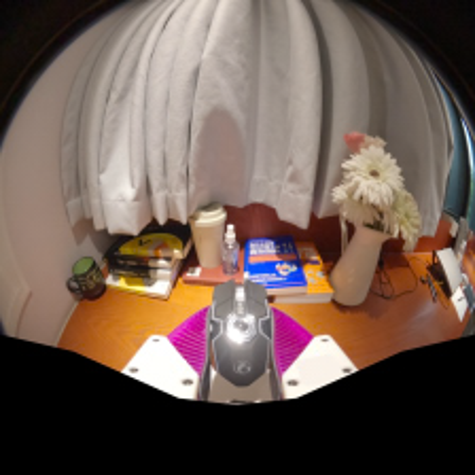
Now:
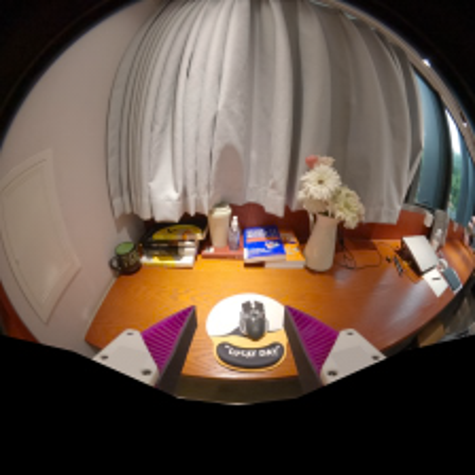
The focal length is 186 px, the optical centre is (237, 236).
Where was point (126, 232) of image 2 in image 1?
[90, 242]
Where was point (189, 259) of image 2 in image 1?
[164, 286]
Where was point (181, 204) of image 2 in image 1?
[142, 206]
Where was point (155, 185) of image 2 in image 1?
[107, 178]
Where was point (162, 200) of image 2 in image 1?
[114, 201]
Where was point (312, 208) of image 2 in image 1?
[358, 216]
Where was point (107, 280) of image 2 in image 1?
[67, 306]
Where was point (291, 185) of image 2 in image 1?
[320, 180]
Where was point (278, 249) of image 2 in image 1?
[296, 276]
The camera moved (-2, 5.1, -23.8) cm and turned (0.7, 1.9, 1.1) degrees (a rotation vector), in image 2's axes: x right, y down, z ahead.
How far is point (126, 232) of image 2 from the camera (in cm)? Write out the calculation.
Match in image 1: (90, 242)
Lens distortion: too large to triangulate
Estimated depth ≈ 66.5 cm
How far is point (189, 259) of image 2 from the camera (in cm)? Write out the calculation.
Match in image 1: (164, 286)
Lens distortion: too large to triangulate
Estimated depth ≈ 65.7 cm
